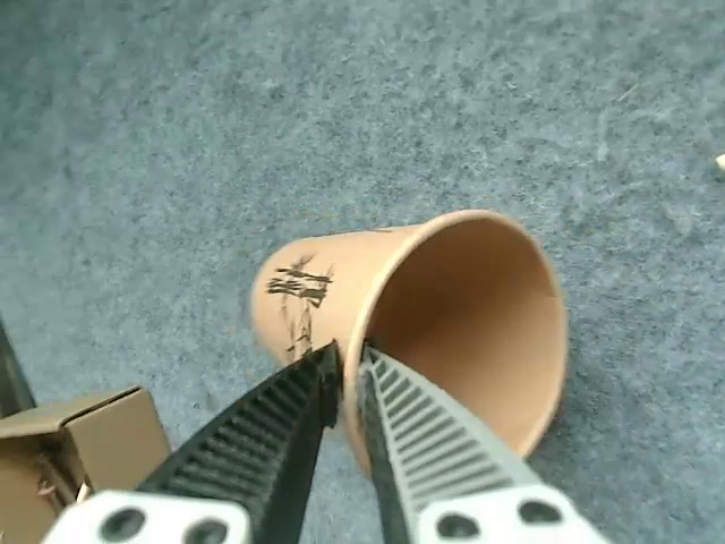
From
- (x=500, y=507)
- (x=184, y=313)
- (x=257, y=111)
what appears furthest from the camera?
(x=184, y=313)

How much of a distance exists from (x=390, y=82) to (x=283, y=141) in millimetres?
54

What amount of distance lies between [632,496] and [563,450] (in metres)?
0.025

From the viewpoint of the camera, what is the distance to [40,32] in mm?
275

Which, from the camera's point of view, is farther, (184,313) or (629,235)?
(184,313)

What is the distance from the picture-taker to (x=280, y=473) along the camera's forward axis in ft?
0.291

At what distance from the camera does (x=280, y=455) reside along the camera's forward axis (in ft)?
0.304

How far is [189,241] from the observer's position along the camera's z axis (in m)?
0.257

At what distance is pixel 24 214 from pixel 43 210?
23 millimetres

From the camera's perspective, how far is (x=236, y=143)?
0.745ft

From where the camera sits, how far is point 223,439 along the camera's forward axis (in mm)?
94

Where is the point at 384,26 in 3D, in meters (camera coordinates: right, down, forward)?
(0.008, -0.086, 0.181)

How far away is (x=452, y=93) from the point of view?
0.572 feet

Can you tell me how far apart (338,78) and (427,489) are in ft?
0.516

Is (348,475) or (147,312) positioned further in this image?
(147,312)

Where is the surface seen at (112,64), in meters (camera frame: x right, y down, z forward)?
(-0.123, -0.103, 0.253)

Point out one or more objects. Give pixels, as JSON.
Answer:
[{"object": "paper cup", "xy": [453, 307]}]

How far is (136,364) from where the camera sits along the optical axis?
303mm
